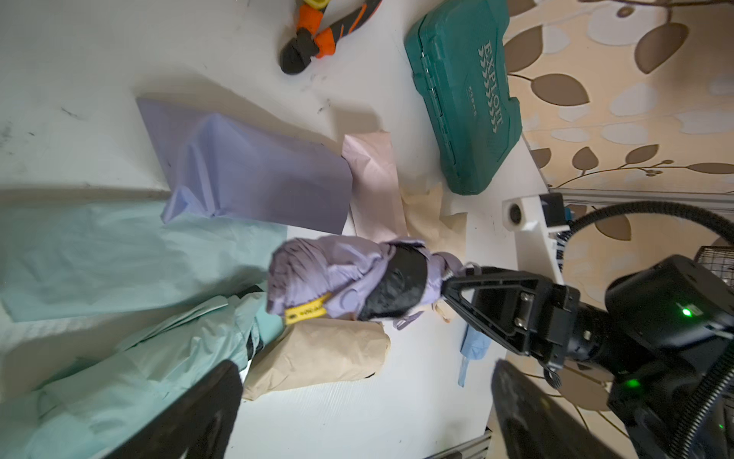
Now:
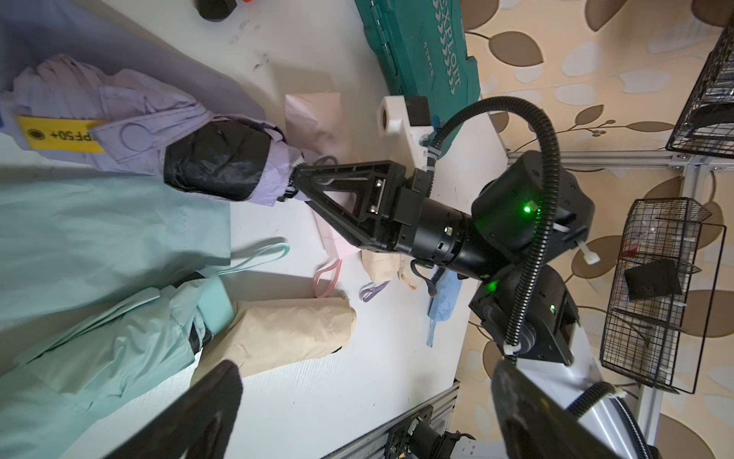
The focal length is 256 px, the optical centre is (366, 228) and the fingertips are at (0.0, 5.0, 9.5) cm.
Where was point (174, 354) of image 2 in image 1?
[234, 358]
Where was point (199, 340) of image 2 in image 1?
[253, 349]
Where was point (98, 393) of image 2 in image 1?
[174, 384]
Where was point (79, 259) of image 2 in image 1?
[172, 266]
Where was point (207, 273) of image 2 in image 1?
[265, 287]
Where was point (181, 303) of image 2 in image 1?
[243, 312]
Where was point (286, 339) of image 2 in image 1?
[326, 357]
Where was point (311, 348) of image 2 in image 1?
[347, 370]
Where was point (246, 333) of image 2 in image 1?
[293, 347]
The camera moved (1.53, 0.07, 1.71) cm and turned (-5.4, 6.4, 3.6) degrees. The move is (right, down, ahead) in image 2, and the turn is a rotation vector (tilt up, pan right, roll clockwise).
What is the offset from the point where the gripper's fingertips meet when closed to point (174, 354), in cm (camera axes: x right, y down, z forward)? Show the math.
Match in image 1: (234, 358)
Lens distortion: small
Corrected for the turn = (234, 358) rotated by (5.4, -6.4, -3.6) degrees = (211, 345)
Parallax in x = 211 - 174 = 37 px
Pixels from centre = 211 - 366 = -155 px
Depth = (focal length × move right - pixels from centre × move ahead) / parallax = (256 × 1.53 - (-155) × 1.71) / 37 = (391.68 - (-265.05)) / 37 = 656.73 / 37 = 17.7 cm
Right of the camera ≈ -13.3 cm
Down from the camera ≈ 8.2 cm
Offset = (right, down, depth) - fingertips = (-13.3, 8.2, 17.7) - (0.0, 5.0, 9.5) = (-13.3, 3.2, 8.2) cm
Would closing now pinch that exact spot? no
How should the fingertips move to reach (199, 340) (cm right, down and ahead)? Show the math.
Match in image 1: (253, 349)
Lens distortion: small
Corrected for the turn = (253, 349) rotated by (5.4, -6.4, -3.6) degrees = (230, 334)
Parallax in x = 230 - 199 = 31 px
Pixels from centre = 230 - 366 = -136 px
Depth = (focal length × move right - pixels from centre × move ahead) / parallax = (256 × 1.53 - (-136) × 1.71) / 31 = (391.68 - (-232.56)) / 31 = 624.24 / 31 = 20.1 cm
Right of the camera ≈ -13.1 cm
Down from the camera ≈ 8.3 cm
Offset = (right, down, depth) - fingertips = (-13.1, 8.3, 20.1) - (0.0, 5.0, 9.5) = (-13.1, 3.3, 10.6) cm
Would closing now pinch that exact spot? no
